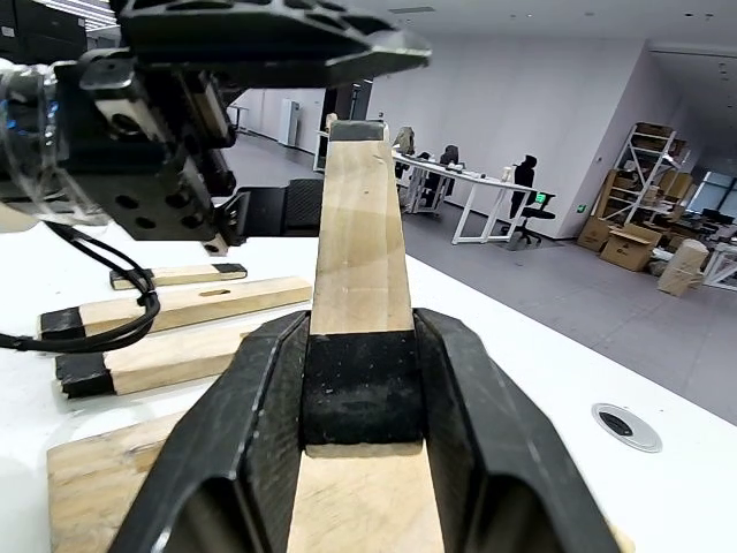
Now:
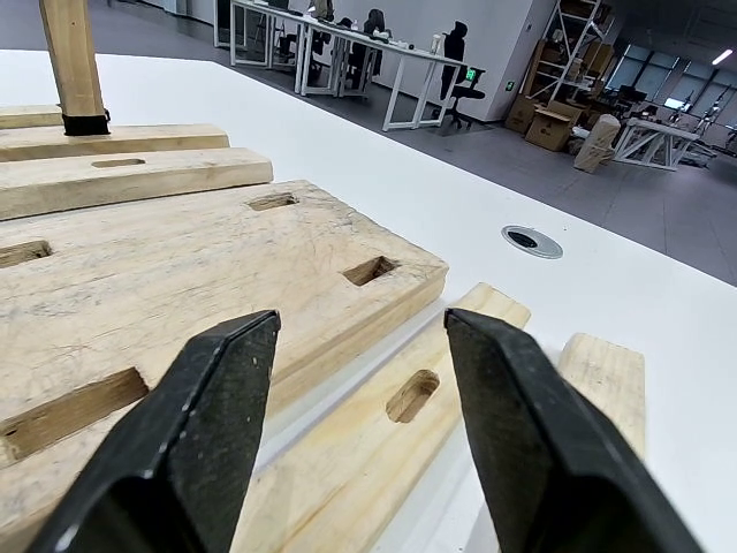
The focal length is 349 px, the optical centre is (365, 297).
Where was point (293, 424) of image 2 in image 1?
out of view
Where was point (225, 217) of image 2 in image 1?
hidden
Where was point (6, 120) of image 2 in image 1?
[174, 278]
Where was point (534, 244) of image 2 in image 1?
[629, 432]
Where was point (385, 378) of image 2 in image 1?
out of view
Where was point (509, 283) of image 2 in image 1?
[605, 485]
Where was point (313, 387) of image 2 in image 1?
out of view
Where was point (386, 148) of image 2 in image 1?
[467, 299]
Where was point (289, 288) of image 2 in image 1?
[396, 497]
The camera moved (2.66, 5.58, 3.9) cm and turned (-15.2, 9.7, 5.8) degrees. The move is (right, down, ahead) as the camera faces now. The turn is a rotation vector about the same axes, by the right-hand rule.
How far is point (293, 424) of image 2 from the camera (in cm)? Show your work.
Same point in image 1: out of view, so can't triangulate
Depth ≈ 13.8 cm
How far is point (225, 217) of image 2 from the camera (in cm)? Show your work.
Same point in image 1: hidden, so can't triangulate
Depth ≈ 20.2 cm
